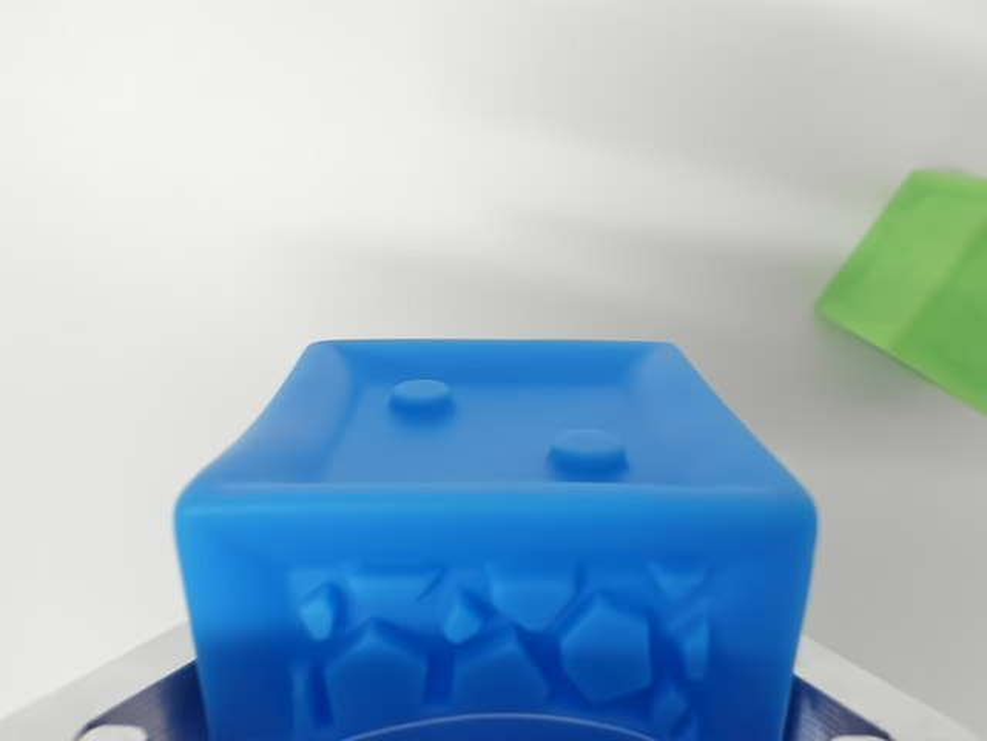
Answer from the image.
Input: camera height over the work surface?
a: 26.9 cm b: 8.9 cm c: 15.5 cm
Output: a: 26.9 cm
